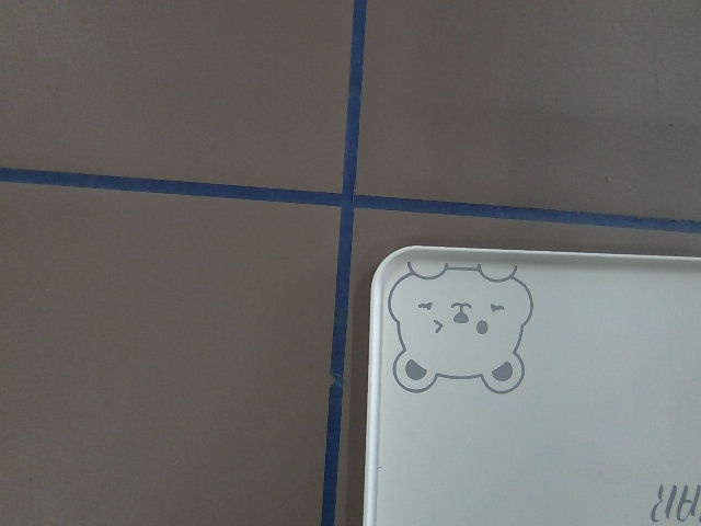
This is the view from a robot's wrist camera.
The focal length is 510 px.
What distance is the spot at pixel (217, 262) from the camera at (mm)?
Looks like 377 millimetres.
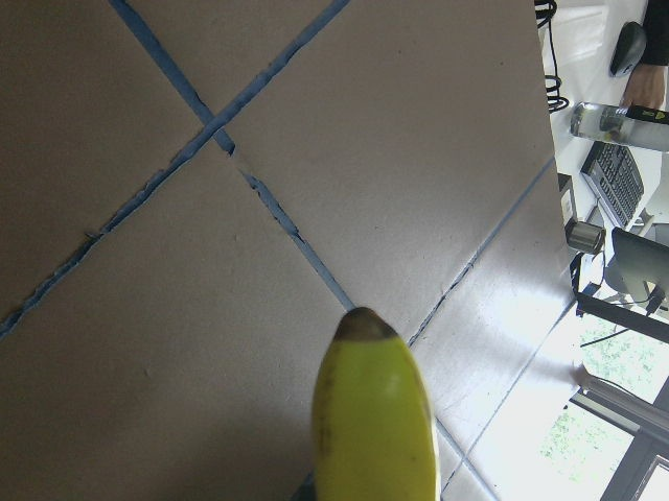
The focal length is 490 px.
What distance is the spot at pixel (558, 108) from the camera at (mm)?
Looks like 751 millimetres.
